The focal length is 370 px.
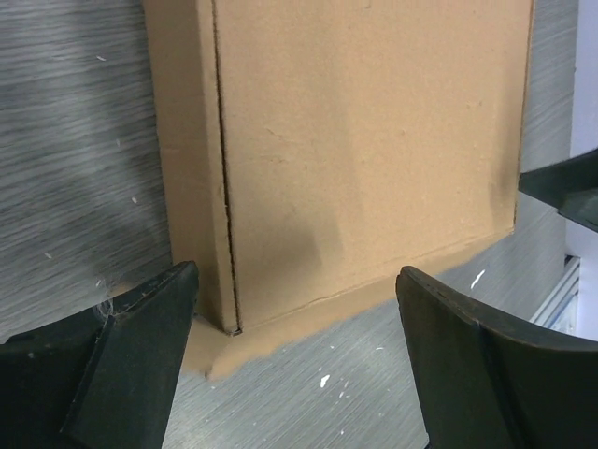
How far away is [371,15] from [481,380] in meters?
0.160

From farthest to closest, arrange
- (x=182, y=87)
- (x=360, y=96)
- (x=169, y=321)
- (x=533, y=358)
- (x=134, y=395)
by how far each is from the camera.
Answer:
1. (x=360, y=96)
2. (x=182, y=87)
3. (x=169, y=321)
4. (x=134, y=395)
5. (x=533, y=358)

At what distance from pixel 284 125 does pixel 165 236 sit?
0.285 ft

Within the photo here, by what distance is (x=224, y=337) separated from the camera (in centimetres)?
15.2

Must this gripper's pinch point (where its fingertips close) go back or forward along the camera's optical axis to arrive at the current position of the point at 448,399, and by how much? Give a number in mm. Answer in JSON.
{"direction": "back", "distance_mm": 52}

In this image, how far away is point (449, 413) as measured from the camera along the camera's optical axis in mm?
97

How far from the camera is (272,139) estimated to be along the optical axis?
0.146 m

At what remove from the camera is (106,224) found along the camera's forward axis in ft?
0.556

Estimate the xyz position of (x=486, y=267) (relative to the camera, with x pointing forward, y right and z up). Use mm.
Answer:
(426, 218, -48)

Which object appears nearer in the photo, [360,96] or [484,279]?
[360,96]

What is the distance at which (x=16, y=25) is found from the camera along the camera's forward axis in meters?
0.138

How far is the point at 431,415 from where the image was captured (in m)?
0.111

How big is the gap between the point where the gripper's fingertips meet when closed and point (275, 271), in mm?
11

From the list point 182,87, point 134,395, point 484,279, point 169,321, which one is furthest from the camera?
point 484,279

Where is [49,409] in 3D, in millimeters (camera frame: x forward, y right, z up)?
(64, -44, -32)

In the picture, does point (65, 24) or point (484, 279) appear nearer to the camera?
point (65, 24)

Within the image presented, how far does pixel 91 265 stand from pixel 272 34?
129mm

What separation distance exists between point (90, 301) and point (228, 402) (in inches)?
4.34

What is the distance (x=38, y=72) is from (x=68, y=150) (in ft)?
0.102

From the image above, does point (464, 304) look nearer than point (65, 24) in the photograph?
Yes

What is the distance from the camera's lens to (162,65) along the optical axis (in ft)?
0.505

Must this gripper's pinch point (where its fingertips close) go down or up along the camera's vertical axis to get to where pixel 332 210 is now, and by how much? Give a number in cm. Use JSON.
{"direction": "up", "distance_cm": 2.4}

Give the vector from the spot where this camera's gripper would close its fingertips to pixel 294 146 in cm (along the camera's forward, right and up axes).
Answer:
(0.3, 0.0, 5.0)

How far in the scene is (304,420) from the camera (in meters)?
0.276

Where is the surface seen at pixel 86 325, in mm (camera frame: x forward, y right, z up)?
(84, -49, -23)

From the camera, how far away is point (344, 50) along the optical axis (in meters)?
0.161
